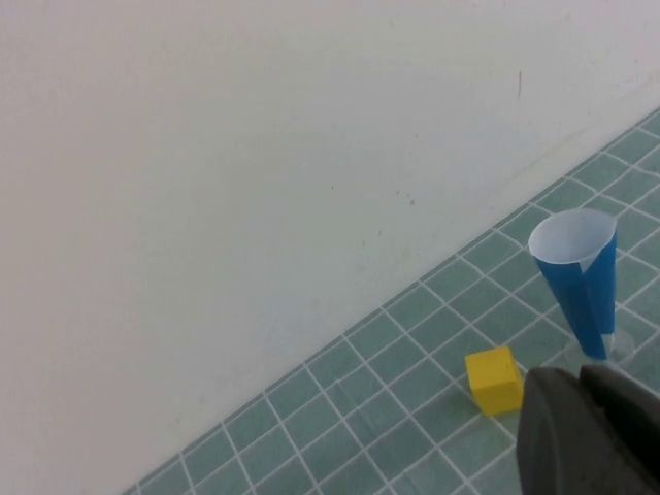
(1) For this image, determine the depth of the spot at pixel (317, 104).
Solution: Approx. 55.0 centimetres.
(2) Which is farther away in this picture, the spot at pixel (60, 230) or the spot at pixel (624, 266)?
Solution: The spot at pixel (624, 266).
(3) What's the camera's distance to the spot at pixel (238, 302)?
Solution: Approx. 60.2 centimetres.
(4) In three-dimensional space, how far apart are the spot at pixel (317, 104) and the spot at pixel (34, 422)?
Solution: Approx. 37.4 centimetres.
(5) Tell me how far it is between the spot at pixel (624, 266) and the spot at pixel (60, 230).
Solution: Approx. 49.0 centimetres.
